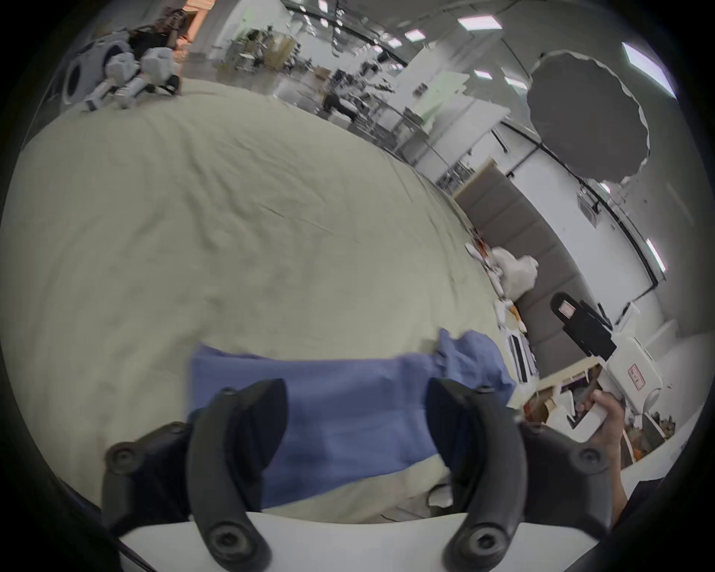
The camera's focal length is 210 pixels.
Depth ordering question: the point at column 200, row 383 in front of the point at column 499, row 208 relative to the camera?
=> Yes.
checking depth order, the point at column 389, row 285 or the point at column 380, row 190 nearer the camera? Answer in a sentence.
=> Of the point at column 389, row 285 and the point at column 380, row 190, nearest the camera position is the point at column 389, row 285.
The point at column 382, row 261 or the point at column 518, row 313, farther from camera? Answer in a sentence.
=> Of the pair the point at column 382, row 261 and the point at column 518, row 313, the one farther out is the point at column 518, row 313.
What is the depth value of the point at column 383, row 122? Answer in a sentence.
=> From the viewpoint of this photo, the point at column 383, row 122 is 387.1 centimeters away.
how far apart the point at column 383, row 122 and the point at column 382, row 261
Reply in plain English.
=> Straight-line distance, the point at column 383, row 122 to the point at column 382, row 261: 514.9 centimeters.
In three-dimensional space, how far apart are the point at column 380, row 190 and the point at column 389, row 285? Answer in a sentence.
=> The point at column 389, row 285 lies at a distance from the point at column 380, row 190 of about 34.5 centimeters.
